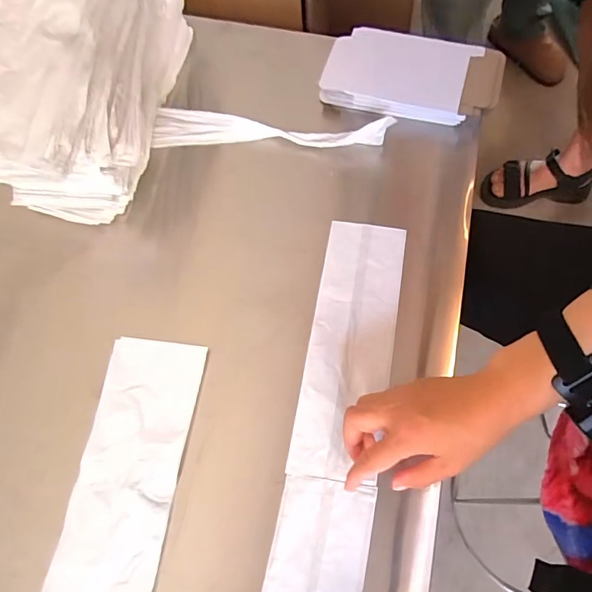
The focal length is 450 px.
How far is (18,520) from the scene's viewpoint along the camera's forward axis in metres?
0.395

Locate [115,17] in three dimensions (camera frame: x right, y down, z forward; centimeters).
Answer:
(-15.4, -24.6, 46.0)

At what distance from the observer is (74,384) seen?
43.5cm

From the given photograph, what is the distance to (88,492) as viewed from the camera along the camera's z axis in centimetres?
39.3

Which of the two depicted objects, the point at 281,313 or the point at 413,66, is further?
the point at 413,66

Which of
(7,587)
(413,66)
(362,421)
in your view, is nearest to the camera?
(362,421)

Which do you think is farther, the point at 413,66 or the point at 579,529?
the point at 413,66

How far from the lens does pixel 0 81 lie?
0.402m

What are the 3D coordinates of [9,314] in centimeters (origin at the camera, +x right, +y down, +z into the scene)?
(-26.4, 2.2, 47.6)

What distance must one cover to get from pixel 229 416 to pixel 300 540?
120 mm

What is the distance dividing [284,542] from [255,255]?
26.3 centimetres

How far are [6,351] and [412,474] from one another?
384 millimetres

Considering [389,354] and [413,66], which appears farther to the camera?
[413,66]

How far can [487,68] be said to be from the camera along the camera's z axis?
0.501 meters

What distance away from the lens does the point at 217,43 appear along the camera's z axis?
23.77 inches

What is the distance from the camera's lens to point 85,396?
0.429m

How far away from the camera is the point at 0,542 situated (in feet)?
1.276

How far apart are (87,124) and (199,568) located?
37.6 cm

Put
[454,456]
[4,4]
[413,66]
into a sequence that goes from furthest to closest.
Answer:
[413,66], [4,4], [454,456]

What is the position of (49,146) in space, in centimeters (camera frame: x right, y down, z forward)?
(-18.2, -11.1, 39.1)

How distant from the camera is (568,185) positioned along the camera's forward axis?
0.925 meters

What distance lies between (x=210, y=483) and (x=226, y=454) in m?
0.026

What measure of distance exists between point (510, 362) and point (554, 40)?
3.811 feet
